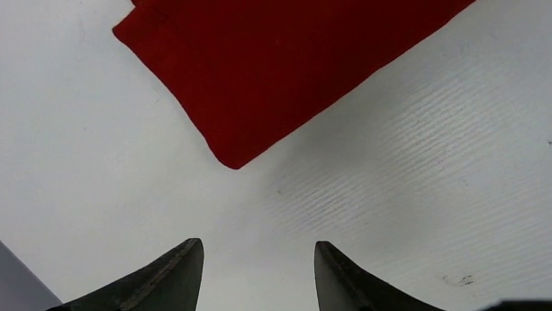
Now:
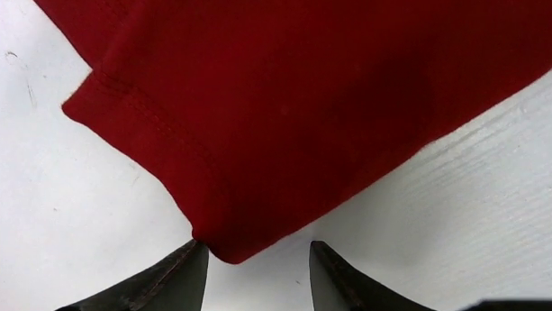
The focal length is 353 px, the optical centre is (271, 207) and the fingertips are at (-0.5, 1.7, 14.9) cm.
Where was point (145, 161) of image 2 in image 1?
[170, 83]
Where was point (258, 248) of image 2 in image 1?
[256, 153]
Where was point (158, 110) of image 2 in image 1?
[185, 39]
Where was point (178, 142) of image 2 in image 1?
[197, 66]
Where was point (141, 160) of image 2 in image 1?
[167, 82]
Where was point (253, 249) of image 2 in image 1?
[252, 153]
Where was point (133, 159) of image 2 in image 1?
[160, 79]
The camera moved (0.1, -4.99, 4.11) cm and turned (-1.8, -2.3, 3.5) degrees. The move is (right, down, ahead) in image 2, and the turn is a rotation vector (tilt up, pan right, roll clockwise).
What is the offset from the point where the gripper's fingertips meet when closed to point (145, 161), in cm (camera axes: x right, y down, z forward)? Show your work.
Match in image 1: (170, 83)
Lens distortion: small
Corrected for the turn = (170, 83) rotated by (1.8, 2.3, -3.5) degrees = (176, 78)
Disparity in y = 78 - 161 = -83 px
Pixels from centre = 78 - 207 = -129 px
Depth = (focal length * move down - pixels from centre * move ahead) / disparity = (353 * (-4.99) - (-129) * 4.11) / (-83) = (-1761.47 - (-530.19)) / (-83) = -1231.28 / (-83) = 14.8 cm
Right of the camera = (x - centre x) * depth / focal length = (145 - 271) * 14.8 / 353 = -5.3 cm
Down from the camera = (y - centre y) * depth / focal length = (161 - 207) * 14.8 / 353 = -1.9 cm
Offset = (right, down, depth) - fingertips = (-5.3, -1.9, 14.8) - (-0.5, 1.7, 14.9) = (-4.8, -3.6, -0.1) cm
Would the fingertips close on that exact spot? no
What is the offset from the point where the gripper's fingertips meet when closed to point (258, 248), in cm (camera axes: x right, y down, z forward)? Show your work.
Match in image 1: (256, 153)
Lens distortion: small
Corrected for the turn = (256, 153) rotated by (1.8, 2.3, -3.5) degrees = (267, 142)
Disparity in y = 142 - 248 = -106 px
Pixels from centre = 142 - 207 = -65 px
Depth = (focal length * move down - pixels from centre * move ahead) / disparity = (353 * (-4.99) - (-65) * 4.11) / (-106) = (-1761.47 - (-267.15)) / (-106) = -1494.32 / (-106) = 14.1 cm
Right of the camera = (x - centre x) * depth / focal length = (258 - 271) * 14.1 / 353 = -0.5 cm
Down from the camera = (y - centre y) * depth / focal length = (248 - 207) * 14.1 / 353 = 1.6 cm
Offset = (right, down, depth) - fingertips = (-0.5, 1.6, 14.1) - (-0.5, 1.7, 14.9) = (0.0, -0.1, -0.8) cm
Would the fingertips close on that exact spot? yes
